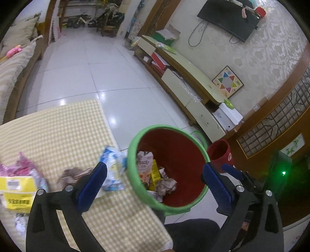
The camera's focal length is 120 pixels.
distance from the blue-white wrapper near x=111, y=164 to the checked table near x=64, y=124 (cm)	17
the surface at x=155, y=145 → the surface at x=118, y=80 length (cm)	102
range to the blue-white wrapper near x=111, y=164 (cm)	22
camera depth of the surface at x=146, y=161 (cm)	40
the checked table near x=64, y=124 camera distance (cm)	24
the surface at x=219, y=71 z-depth (cm)	112
